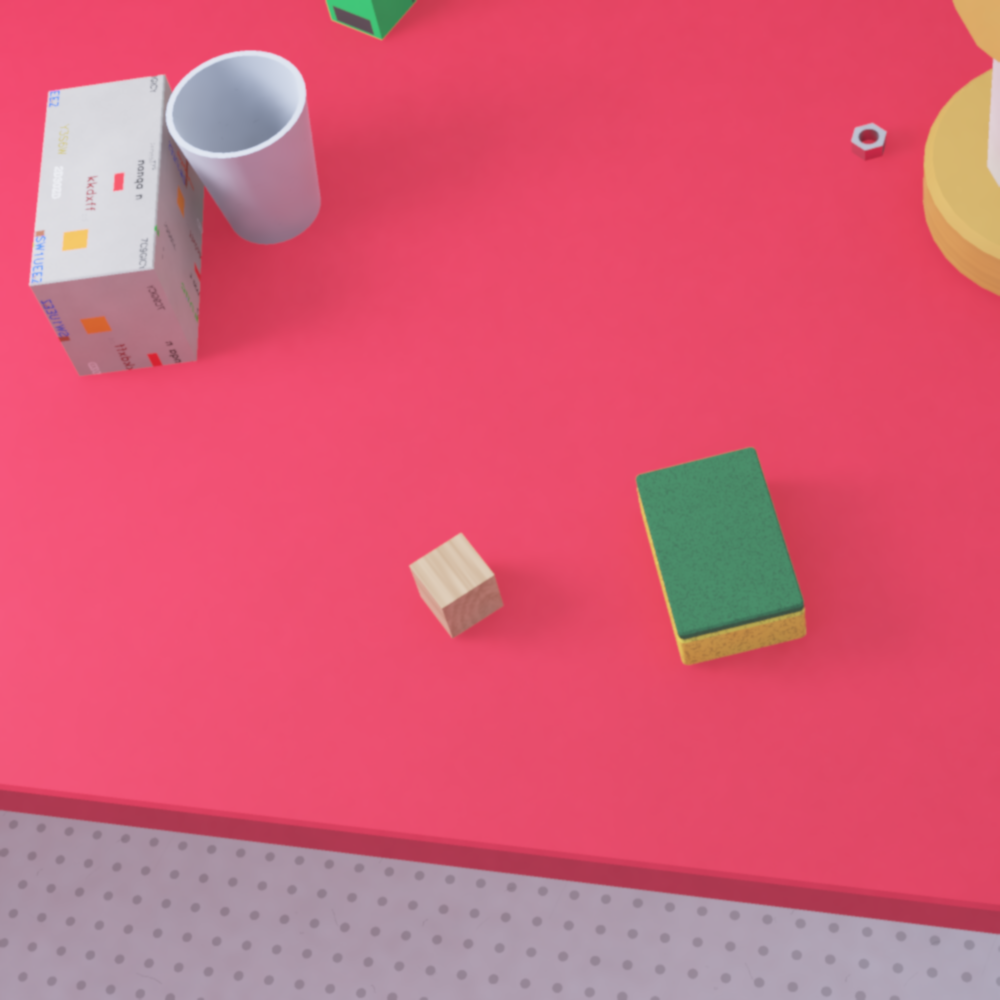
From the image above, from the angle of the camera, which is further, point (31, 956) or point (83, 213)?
point (31, 956)

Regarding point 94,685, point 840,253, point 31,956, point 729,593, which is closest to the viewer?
point 729,593

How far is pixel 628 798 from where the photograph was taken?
0.90 m

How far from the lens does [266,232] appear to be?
1.09 m

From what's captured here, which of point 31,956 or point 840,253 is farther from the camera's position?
point 31,956

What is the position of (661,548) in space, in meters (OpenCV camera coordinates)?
(0.072, 0.022, 0.928)

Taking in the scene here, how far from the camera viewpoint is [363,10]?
1.15 meters

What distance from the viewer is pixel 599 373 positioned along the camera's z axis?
1.02m

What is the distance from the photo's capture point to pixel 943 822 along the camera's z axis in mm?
871

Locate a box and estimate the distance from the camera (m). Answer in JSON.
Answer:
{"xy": [118, 229], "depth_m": 1.018}

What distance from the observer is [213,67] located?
1066 millimetres

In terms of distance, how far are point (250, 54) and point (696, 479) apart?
32.9 centimetres

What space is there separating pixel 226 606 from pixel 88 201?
216 mm

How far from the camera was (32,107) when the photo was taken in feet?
3.88

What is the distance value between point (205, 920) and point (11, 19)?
767 millimetres

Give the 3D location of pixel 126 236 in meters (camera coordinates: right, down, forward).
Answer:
(-0.181, -0.128, 1.015)

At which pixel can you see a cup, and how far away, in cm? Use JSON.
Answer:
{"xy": [241, 119], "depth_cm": 109.4}

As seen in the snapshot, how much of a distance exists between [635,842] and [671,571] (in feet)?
0.39

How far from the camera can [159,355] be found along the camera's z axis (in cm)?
105.9
